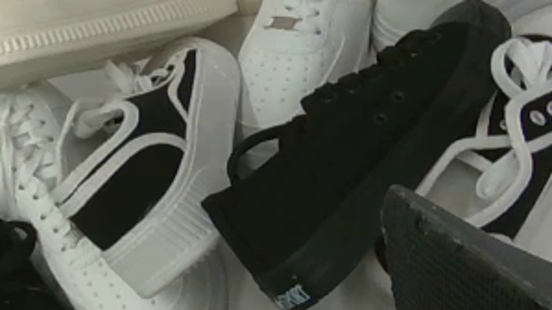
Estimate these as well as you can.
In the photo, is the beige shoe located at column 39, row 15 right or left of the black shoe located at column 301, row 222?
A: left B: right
A: left

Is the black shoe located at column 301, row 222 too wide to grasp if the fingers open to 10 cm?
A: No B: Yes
A: No

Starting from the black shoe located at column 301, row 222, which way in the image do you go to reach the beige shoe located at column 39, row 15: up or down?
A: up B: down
A: up

